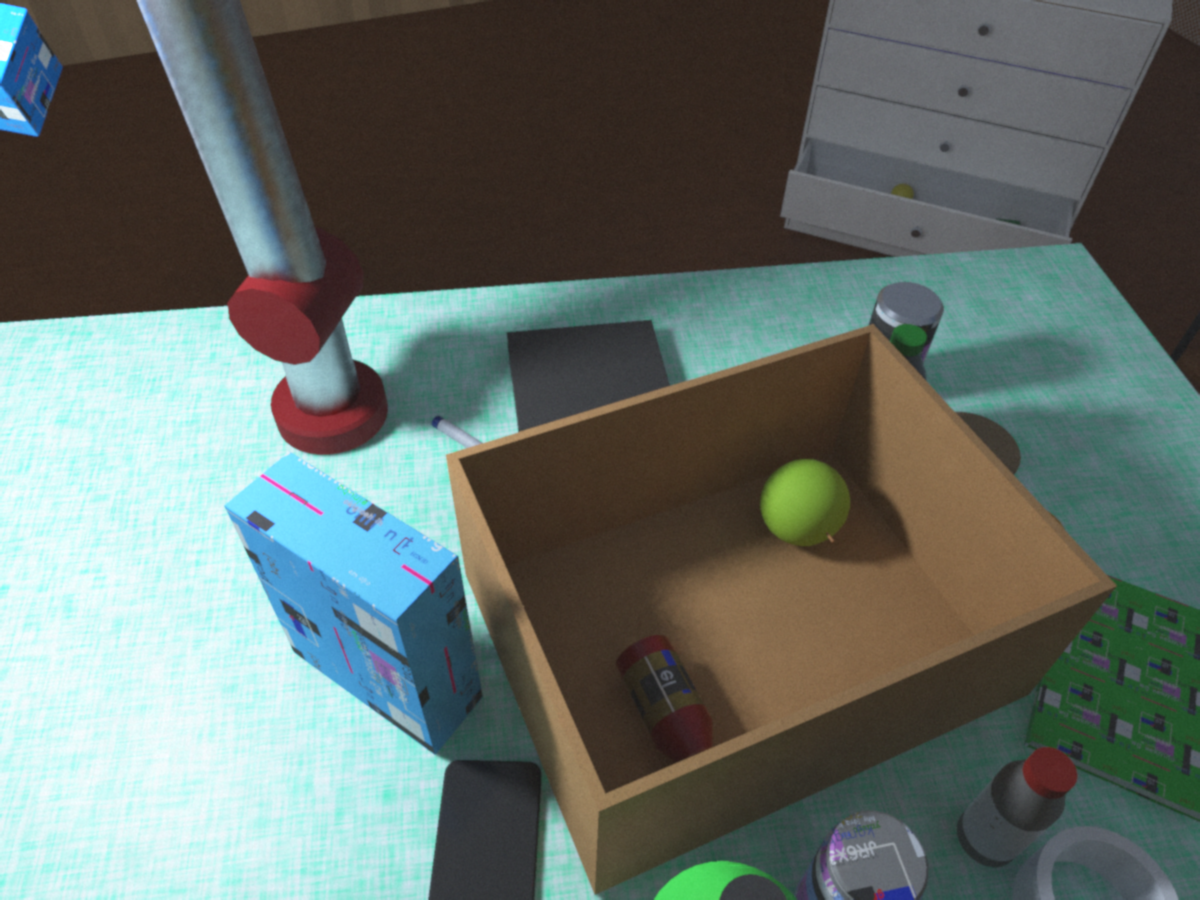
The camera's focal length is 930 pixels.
How much farther from the camera is the surface at (x=573, y=169) than the bottle at pixel (x=666, y=698)? Roughly is fine. Answer: 2250 mm
Using depth, how far is the box at pixel (x=362, y=597) from the bottle at pixel (x=666, y=698)? Roughly is fine. Answer: 260 mm
Can you tell if the surface at (x=140, y=649) is closer to the camera than the surface at (x=843, y=848)? Answer: No
